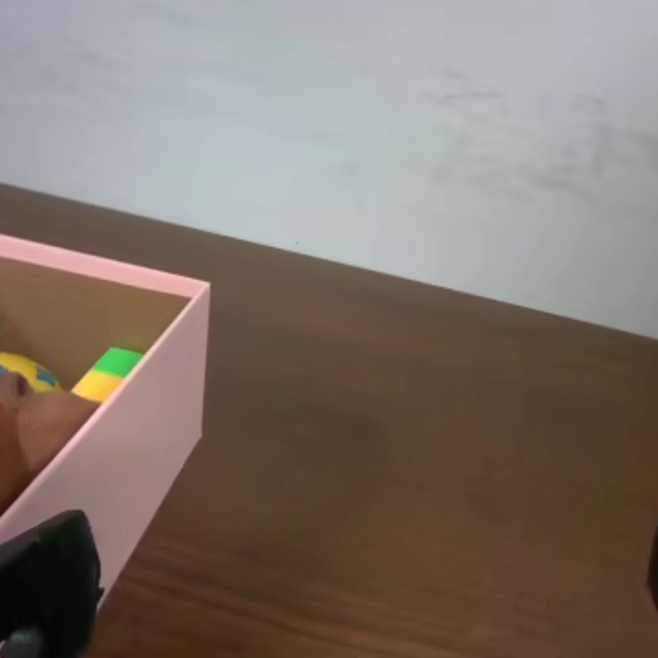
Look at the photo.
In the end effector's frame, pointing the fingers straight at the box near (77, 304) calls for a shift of 0.17 m left and 0.05 m down.
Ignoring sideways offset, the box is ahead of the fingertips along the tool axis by 0.23 m.
